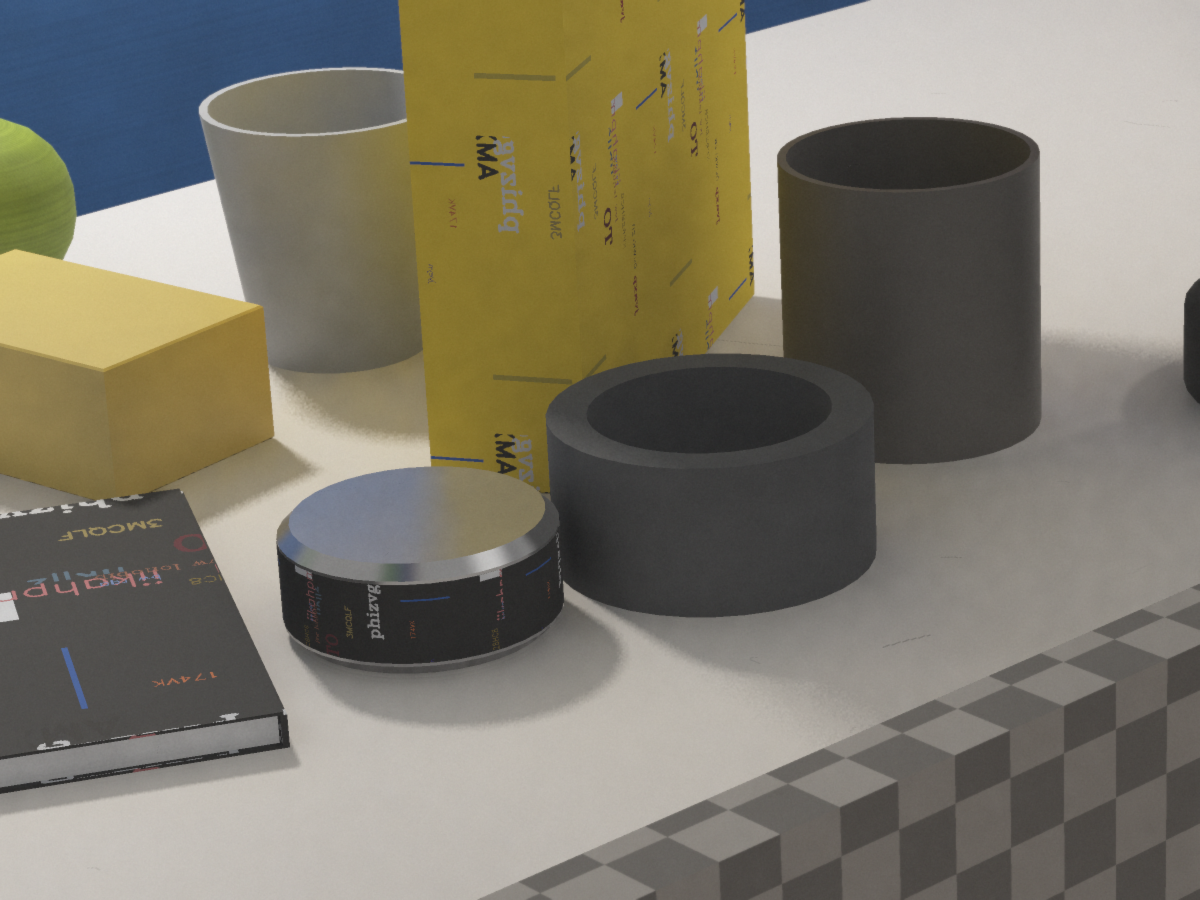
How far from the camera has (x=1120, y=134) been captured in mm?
1553

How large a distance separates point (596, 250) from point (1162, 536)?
204 mm

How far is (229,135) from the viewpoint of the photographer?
4.225 feet

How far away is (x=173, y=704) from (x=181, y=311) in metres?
0.240

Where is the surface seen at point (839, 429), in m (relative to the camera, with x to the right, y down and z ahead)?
(0.072, -0.006, 1.108)

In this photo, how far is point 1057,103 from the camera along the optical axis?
63.06 inches

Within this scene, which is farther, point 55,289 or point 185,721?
point 55,289

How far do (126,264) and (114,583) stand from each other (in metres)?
0.355

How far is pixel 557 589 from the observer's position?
3.586 ft

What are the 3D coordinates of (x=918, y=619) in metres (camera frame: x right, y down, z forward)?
(0.095, 0.051, 1.092)

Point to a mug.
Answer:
(918, 277)

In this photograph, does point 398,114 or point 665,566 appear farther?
point 398,114

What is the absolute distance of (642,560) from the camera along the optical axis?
1100 millimetres

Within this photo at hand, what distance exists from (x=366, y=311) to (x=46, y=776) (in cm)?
33.4

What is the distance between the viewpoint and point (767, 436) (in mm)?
1169

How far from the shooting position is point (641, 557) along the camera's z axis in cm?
109.9

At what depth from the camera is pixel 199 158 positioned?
5.976ft

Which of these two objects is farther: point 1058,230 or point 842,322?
point 1058,230
